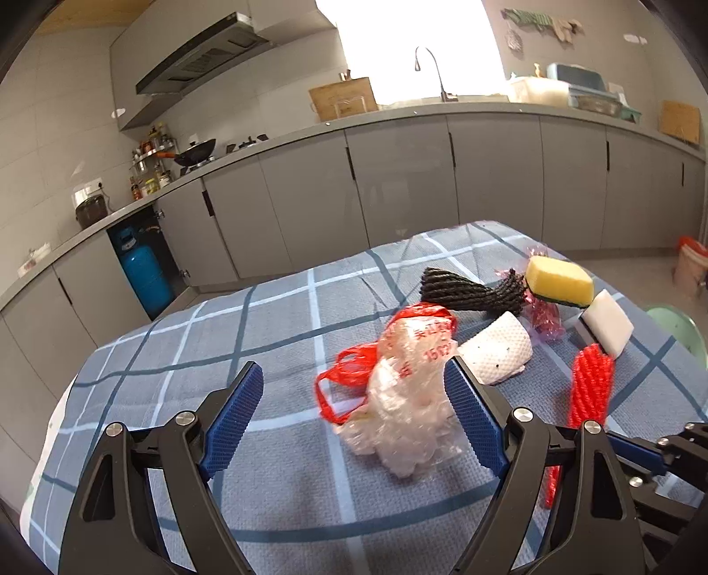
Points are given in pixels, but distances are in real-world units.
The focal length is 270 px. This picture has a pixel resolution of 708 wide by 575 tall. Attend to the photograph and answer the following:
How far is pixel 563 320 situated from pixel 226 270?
1.642 m

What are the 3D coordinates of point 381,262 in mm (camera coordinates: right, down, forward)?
(45, -40, 402)

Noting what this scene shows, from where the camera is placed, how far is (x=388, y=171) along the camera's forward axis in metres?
1.064

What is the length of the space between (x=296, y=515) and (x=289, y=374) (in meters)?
0.142

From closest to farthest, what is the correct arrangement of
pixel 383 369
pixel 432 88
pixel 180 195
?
1. pixel 383 369
2. pixel 432 88
3. pixel 180 195

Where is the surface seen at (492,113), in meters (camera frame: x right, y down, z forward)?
(0.566, -0.711, 0.818)

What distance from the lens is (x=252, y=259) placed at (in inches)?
57.25

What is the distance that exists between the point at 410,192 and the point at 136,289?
5.470 feet

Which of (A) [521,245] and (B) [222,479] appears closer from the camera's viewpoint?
(B) [222,479]

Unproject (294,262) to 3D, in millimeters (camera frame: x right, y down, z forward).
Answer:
(-297, -143, 1414)

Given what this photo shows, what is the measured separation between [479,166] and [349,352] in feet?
3.530

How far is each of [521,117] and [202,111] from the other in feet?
6.708

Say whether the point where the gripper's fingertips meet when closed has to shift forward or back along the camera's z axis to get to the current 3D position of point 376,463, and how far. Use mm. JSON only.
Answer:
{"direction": "forward", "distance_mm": 33}

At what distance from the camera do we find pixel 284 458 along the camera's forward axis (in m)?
0.180

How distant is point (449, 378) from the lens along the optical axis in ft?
0.354

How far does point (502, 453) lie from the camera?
2.28 inches

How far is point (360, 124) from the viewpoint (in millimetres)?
971

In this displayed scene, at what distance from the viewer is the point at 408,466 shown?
0.416 feet

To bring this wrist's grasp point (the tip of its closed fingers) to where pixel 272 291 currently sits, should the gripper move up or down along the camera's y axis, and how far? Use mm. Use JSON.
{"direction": "up", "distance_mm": 32}

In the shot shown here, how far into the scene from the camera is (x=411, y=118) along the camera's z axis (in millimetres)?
918

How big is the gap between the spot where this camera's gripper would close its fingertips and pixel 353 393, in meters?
0.105

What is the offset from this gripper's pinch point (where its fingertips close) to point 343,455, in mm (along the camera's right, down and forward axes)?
(-5, 87, 44)

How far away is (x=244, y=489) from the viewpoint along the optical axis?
15.7 cm

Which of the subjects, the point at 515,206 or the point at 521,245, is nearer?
the point at 521,245

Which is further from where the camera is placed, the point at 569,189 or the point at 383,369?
the point at 569,189

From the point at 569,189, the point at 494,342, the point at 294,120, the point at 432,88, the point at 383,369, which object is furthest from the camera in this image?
the point at 294,120

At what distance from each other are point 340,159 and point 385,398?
1.129m
